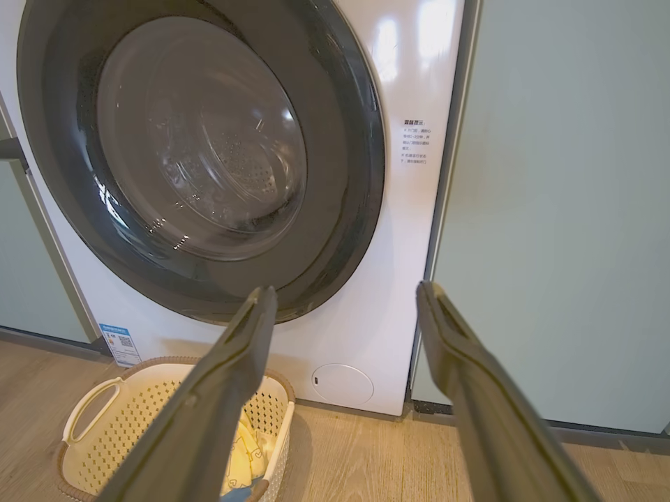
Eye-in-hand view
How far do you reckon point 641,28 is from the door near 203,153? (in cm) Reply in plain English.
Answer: The Euclidean distance from point 641,28 to the door near 203,153 measures 49.0 cm.
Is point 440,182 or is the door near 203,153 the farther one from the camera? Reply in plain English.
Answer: Of point 440,182 and the door near 203,153, the one sitting further away is the door near 203,153.
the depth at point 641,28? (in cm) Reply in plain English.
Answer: Along the camera's viewing axis, point 641,28 is 28.5 cm out.
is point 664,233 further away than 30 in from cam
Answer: Nope.
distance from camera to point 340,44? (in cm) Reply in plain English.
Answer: Relative to the camera, point 340,44 sits at a depth of 31.6 cm.
